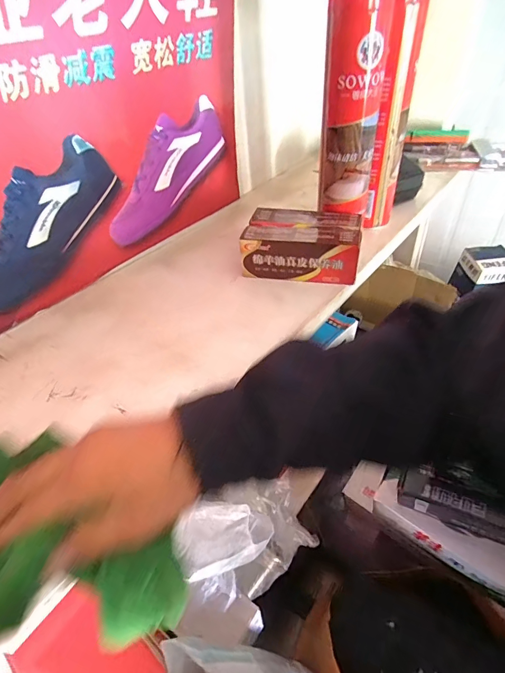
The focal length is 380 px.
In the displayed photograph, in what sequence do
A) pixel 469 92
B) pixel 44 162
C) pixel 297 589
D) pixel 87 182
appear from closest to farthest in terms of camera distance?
1. pixel 44 162
2. pixel 87 182
3. pixel 469 92
4. pixel 297 589

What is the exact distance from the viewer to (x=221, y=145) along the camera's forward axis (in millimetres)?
547

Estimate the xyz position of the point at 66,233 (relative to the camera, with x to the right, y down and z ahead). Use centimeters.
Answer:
(-21.8, -12.0, 44.8)

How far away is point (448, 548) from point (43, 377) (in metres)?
0.536

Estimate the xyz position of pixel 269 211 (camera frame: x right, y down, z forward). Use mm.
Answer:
(23, -165, 503)

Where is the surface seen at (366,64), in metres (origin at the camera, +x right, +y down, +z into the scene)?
(0.106, -0.252, 0.355)

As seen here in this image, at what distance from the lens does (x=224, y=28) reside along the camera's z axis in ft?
1.463

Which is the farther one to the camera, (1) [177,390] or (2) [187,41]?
(2) [187,41]

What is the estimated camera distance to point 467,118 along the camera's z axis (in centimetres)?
67.9

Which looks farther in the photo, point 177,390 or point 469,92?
point 469,92

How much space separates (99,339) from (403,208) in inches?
17.76

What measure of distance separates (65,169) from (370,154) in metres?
0.339

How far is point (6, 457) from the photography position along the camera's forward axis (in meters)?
0.297

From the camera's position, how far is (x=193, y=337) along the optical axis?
0.420 metres

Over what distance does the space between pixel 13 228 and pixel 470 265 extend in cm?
70.1

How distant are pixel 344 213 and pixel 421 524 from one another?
16.92 inches

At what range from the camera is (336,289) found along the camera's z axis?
1.506 feet

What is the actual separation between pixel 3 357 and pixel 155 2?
1.297 ft

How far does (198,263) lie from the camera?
0.516 meters

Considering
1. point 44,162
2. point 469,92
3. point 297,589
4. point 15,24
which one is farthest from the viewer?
point 297,589

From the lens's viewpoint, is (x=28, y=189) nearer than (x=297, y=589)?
Yes

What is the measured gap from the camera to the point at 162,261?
1.739 ft

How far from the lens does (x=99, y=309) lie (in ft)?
1.506
